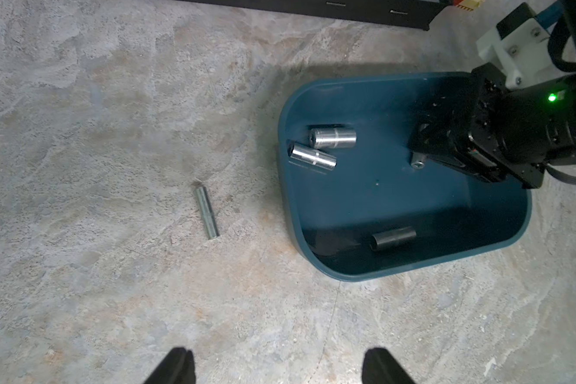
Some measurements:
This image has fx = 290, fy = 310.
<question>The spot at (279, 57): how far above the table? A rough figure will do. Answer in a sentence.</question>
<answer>Relative to the table, the height of the spot at (279, 57) is 0.00 metres.</answer>
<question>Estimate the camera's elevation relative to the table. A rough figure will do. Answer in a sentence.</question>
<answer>The camera is 0.28 metres above the table.</answer>
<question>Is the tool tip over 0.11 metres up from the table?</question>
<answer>yes</answer>
